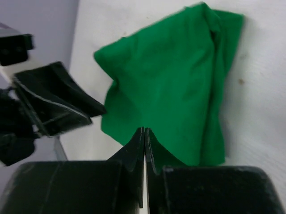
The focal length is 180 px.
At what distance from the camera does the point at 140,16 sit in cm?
30.8

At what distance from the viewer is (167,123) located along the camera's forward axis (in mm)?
253

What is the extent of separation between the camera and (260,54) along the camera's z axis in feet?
0.563

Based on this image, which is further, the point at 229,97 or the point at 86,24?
the point at 86,24

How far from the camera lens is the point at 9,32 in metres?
0.238

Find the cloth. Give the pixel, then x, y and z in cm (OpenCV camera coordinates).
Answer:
(174, 89), at (3.8, -2.8, 24.0)

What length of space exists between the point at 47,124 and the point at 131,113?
13.8 cm

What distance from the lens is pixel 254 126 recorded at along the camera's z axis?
17.8cm

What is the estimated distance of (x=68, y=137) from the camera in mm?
643

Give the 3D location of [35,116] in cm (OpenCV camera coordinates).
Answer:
(-15.3, 0.9, 23.9)

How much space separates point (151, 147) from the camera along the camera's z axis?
96 millimetres

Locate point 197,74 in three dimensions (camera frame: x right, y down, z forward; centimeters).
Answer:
(6.0, -4.2, 20.7)

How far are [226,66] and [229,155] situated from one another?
100 millimetres

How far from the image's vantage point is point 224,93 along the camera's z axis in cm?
20.1

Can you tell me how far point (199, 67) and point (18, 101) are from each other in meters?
0.245

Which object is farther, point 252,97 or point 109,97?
point 109,97

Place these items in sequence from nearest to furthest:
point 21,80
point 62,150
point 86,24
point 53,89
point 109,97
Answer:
point 21,80
point 53,89
point 109,97
point 86,24
point 62,150

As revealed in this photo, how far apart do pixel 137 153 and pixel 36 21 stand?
0.632m
